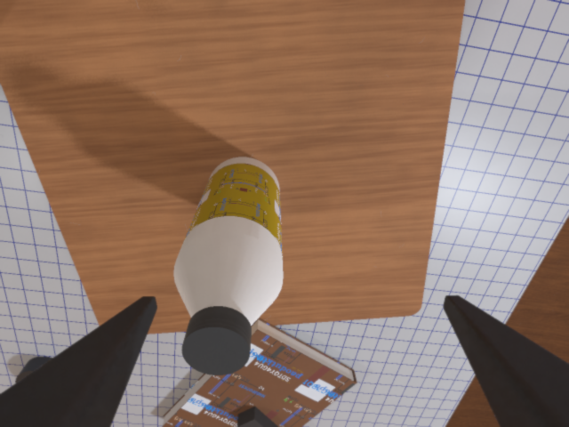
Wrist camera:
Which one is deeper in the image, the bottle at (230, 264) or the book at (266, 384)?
book

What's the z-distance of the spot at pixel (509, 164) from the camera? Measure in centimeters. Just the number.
31.0

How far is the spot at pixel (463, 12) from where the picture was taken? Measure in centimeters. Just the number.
25.5

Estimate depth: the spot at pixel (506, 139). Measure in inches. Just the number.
11.8

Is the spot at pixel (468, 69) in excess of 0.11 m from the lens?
yes

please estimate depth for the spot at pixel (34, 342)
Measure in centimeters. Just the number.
39.1

